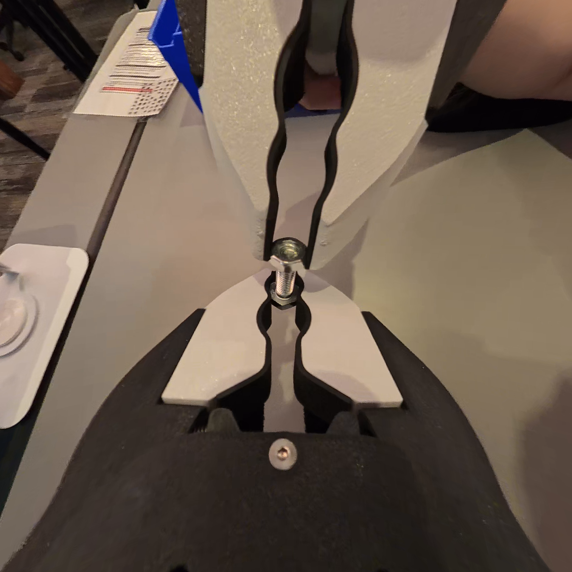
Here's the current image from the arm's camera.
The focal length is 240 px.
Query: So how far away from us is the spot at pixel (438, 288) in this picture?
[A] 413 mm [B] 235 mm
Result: [B] 235 mm
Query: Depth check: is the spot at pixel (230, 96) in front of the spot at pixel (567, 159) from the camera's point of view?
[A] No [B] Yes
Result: [B] Yes
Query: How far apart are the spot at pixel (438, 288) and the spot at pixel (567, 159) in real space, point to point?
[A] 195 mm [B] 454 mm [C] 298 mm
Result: [A] 195 mm
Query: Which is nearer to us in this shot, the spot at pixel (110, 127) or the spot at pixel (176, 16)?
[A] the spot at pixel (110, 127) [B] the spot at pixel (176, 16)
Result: [B] the spot at pixel (176, 16)
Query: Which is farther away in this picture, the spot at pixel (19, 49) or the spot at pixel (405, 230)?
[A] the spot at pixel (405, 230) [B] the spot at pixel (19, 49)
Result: [B] the spot at pixel (19, 49)
